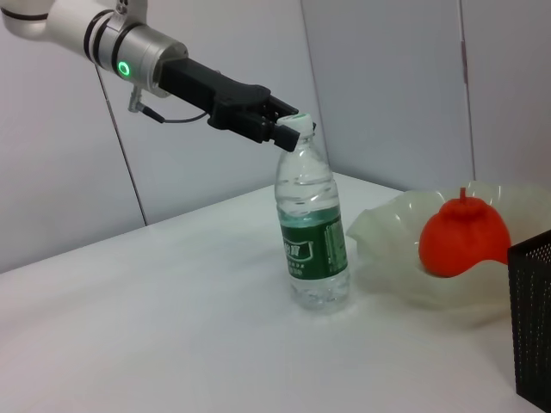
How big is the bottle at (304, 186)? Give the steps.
Actual size ≈ 19.1 cm
Edge pixels: (293, 116), (325, 309)
Apparent size = sqrt((325 - 293)^2 + (309 - 116)^2) = 196 px
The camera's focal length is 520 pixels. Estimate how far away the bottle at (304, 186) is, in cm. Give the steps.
Depth = focal length * actual size / apparent size = 520 * 19.1 / 196 = 50.7 cm
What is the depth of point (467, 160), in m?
0.655
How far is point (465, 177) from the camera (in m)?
0.668
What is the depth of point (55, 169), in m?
0.832
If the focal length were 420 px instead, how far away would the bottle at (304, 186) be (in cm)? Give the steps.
Depth = focal length * actual size / apparent size = 420 * 19.1 / 196 = 40.9 cm
